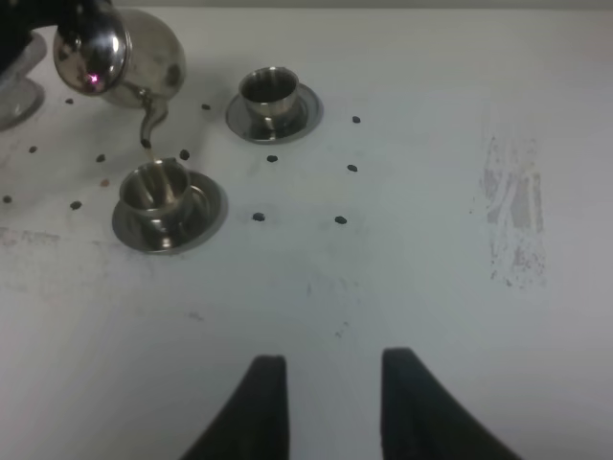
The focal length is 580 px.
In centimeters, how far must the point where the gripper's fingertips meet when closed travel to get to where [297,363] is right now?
28.6

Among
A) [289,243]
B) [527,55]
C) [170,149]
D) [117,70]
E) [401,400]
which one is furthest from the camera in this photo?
[527,55]

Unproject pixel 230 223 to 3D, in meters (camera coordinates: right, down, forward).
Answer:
(-0.066, -0.006, 0.490)

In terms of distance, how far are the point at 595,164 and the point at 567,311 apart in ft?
0.52

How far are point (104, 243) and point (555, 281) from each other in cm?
35.4

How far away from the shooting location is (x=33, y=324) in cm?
43.7

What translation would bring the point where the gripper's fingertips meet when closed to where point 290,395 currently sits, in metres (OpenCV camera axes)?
(-0.014, 0.078, 0.265)

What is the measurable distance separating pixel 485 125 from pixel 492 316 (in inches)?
8.34

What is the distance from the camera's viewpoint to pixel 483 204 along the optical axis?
483mm

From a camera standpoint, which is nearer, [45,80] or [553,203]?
[553,203]

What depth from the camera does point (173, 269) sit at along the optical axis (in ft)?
1.51

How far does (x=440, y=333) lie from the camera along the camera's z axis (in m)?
0.41

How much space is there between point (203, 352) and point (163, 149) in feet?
0.75

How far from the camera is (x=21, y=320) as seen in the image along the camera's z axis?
0.44m

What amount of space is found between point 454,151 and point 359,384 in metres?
0.24

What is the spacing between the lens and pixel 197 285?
45.0cm

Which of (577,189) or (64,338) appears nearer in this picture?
(64,338)

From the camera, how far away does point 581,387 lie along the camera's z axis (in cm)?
37.5

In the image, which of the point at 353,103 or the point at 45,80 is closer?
the point at 353,103

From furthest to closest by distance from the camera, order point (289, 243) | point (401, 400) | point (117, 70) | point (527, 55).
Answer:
point (527, 55), point (289, 243), point (117, 70), point (401, 400)

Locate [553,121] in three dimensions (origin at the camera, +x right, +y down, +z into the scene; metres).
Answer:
(0.226, -0.102, 0.544)

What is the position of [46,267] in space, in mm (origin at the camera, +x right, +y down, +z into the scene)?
(-211, 29, 473)

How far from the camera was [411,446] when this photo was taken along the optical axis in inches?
3.62

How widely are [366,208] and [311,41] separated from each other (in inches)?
10.53

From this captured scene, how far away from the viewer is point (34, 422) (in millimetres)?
386

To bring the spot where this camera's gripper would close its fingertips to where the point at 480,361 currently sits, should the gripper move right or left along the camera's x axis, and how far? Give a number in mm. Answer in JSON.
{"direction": "right", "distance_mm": 112}

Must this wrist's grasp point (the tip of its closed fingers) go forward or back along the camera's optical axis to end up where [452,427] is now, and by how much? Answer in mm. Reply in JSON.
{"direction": "back", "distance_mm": 34}
